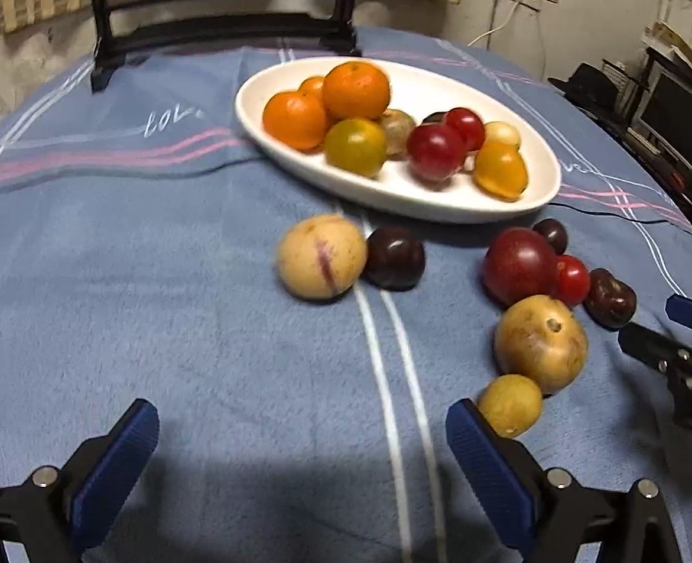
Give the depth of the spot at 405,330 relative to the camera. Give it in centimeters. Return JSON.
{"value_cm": 16.1}
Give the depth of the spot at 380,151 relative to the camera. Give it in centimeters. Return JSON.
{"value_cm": 20.4}
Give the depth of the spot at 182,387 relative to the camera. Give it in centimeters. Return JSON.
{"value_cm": 12.6}
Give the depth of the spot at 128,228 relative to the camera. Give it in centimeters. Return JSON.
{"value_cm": 17.5}
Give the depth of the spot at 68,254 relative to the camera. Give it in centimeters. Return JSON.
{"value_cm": 15.6}
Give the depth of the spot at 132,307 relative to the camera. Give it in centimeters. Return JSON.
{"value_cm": 14.4}
